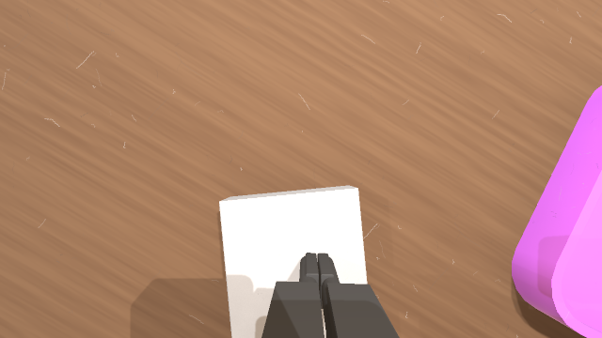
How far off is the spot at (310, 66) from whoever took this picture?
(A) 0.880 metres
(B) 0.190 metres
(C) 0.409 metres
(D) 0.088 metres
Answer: B
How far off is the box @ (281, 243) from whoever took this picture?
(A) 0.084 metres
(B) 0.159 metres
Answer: B
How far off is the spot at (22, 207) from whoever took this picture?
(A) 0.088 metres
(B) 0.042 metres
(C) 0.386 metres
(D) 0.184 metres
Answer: D
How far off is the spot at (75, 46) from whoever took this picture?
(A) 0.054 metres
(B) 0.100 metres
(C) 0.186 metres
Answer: C
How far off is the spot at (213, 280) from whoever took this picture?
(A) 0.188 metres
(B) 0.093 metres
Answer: A
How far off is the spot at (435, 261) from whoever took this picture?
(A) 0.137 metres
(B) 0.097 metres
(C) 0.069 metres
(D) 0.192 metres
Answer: D
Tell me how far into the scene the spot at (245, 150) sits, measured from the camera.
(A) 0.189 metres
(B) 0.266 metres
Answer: A
